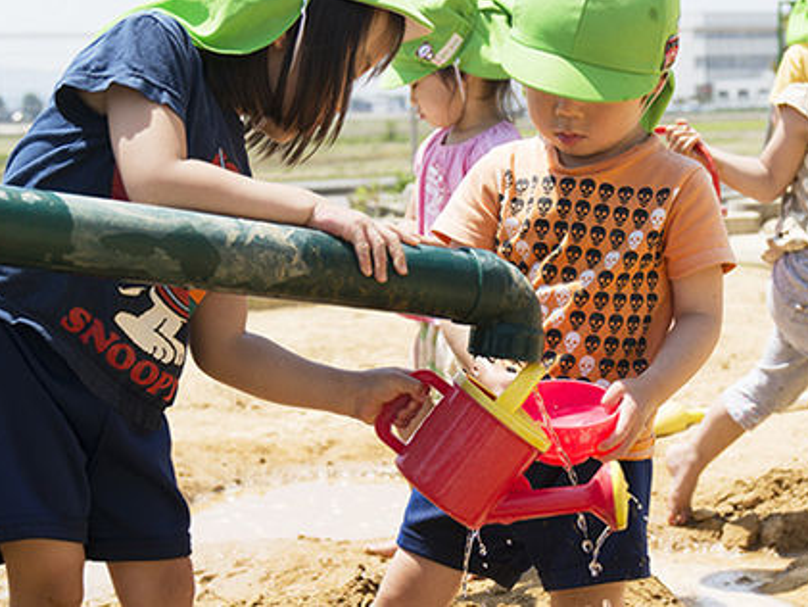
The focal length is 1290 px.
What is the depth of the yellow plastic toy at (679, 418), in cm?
469.1
